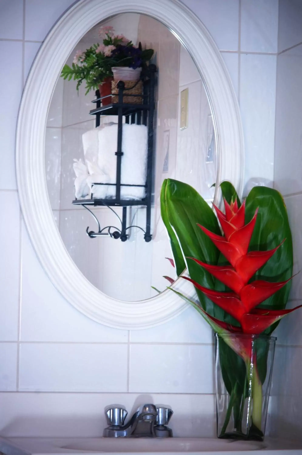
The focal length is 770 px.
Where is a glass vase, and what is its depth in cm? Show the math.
Pixel: (243, 384)
Endpoints: (240, 438), (245, 334)
Apparent span = sqrt((245 - 240)**2 + (438 - 334)**2) = 104 px
True span ~ 24.0 cm
Distance = focal length * true span / apparent span = 770 * 24.0 / 104 = 177.7 cm
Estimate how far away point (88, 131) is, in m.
1.921
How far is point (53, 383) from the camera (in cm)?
188.8
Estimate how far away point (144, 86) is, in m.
1.939
